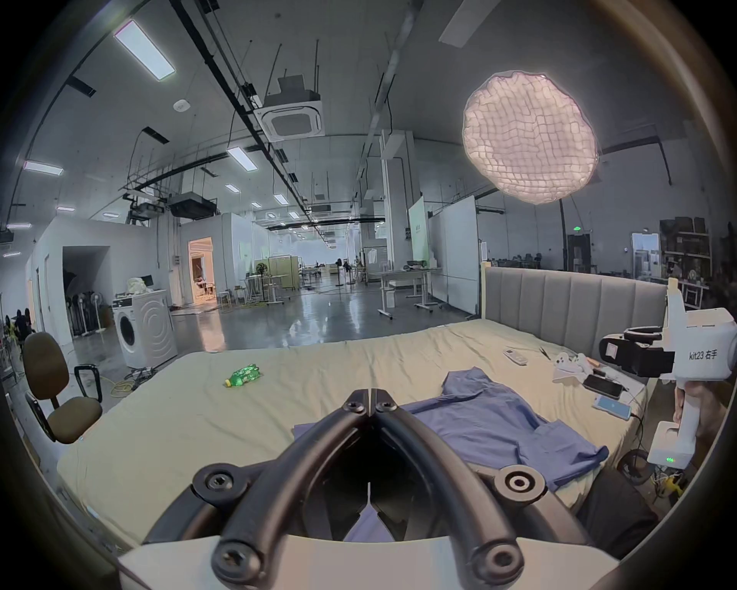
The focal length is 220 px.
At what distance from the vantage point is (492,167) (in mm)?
1122

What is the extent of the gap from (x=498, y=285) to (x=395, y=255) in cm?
517.2

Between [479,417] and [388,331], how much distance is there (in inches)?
94.12

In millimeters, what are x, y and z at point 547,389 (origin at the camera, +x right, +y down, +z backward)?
(596, 313, -526)

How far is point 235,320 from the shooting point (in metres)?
3.98

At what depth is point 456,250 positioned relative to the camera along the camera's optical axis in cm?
340.2

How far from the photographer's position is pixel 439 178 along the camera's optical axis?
7.11m

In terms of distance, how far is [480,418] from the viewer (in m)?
0.49

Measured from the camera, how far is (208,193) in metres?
5.57

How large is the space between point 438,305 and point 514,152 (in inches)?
132.66

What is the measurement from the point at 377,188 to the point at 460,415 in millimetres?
7921

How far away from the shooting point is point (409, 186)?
20.031ft

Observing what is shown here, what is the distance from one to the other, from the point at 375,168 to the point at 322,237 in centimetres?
308.9

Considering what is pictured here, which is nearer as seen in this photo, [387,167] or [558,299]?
[558,299]

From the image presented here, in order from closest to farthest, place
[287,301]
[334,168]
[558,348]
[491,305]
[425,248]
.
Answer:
[558,348]
[491,305]
[425,248]
[287,301]
[334,168]

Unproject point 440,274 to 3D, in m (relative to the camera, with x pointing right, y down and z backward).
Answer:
(1.408, -0.424, -4.130)

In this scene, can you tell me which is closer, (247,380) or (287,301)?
(247,380)

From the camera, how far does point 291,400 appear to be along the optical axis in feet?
2.12

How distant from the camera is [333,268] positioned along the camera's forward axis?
735.6 cm

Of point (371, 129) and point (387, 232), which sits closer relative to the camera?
point (371, 129)

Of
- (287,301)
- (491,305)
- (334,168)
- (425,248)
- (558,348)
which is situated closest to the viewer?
(558,348)

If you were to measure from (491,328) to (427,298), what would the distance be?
3180 millimetres

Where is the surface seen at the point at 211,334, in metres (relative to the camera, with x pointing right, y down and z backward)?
(-2.726, 0.669, -3.114)
